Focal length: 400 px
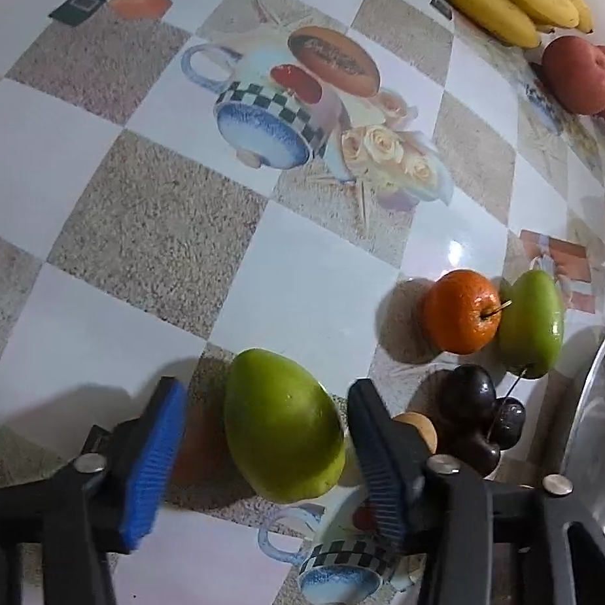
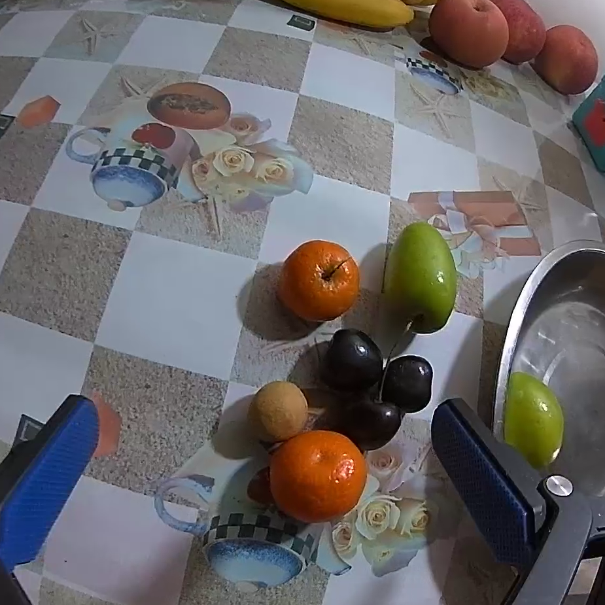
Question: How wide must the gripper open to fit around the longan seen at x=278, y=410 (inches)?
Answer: 1.0 inches

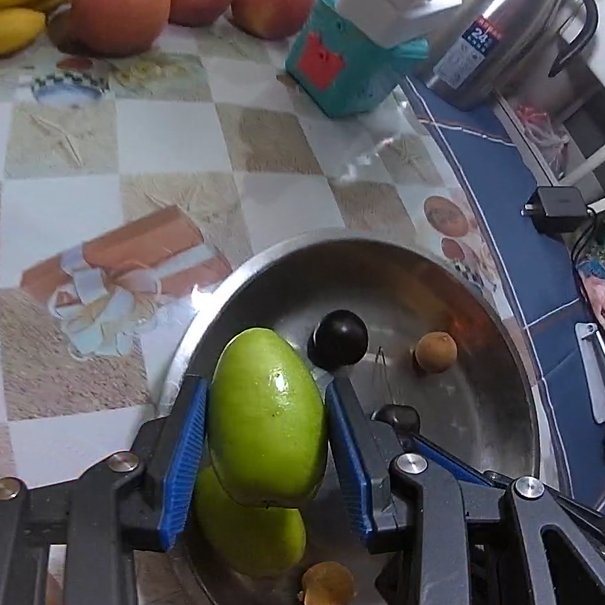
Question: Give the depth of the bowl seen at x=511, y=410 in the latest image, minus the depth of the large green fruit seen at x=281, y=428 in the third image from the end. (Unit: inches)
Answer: 4.2 inches

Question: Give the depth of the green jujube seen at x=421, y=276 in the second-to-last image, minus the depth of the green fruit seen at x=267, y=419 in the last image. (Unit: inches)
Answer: 2.7 inches

